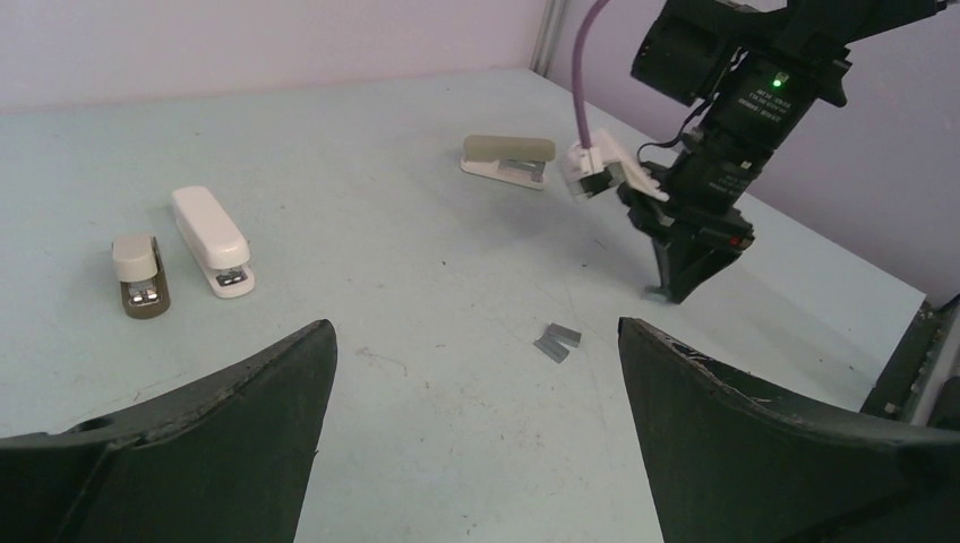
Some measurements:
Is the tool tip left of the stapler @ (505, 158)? Yes
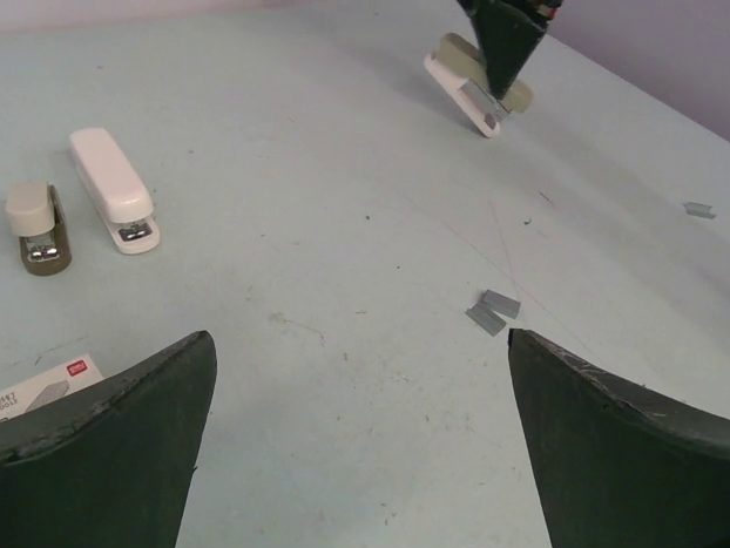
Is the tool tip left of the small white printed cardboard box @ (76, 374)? No
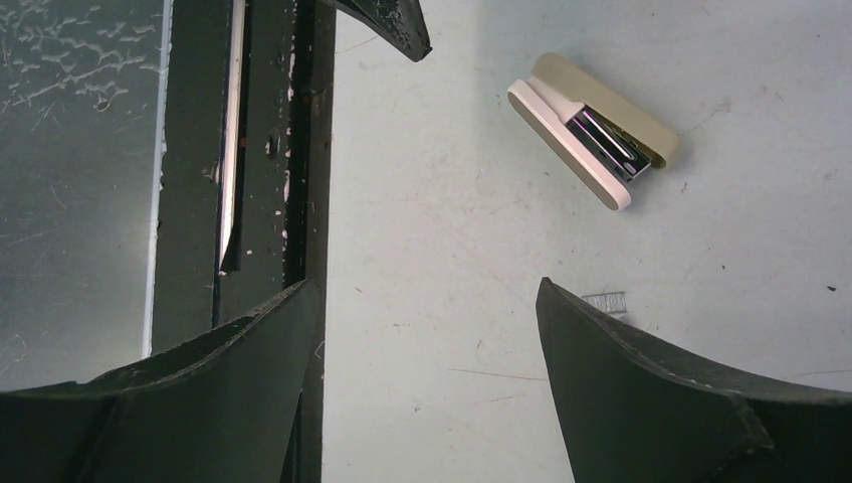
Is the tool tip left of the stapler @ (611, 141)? Yes
